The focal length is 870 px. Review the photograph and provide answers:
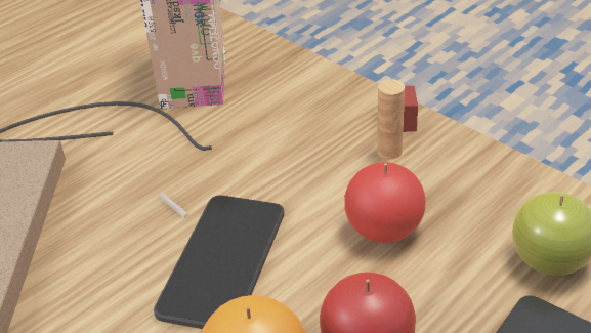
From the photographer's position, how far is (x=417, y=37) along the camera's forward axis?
7.520 feet

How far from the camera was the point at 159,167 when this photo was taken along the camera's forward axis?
839mm

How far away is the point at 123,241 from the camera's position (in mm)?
764

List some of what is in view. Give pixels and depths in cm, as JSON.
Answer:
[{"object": "box", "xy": [182, 13], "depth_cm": 83.9}, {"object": "cylinder", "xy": [390, 119], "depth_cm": 79.9}]

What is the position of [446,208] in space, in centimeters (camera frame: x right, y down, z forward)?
(13.5, 3.8, 77.4)

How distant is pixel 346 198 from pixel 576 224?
0.611 ft

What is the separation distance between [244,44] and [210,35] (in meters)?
0.15

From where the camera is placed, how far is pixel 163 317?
68.7 centimetres

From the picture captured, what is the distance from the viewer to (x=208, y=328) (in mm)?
606

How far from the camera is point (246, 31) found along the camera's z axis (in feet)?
3.36

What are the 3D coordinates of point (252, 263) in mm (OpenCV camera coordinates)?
(-36, 81, 724)

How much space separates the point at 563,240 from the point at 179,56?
419mm

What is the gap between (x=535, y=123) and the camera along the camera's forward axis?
198.5cm

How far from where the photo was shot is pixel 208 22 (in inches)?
33.32
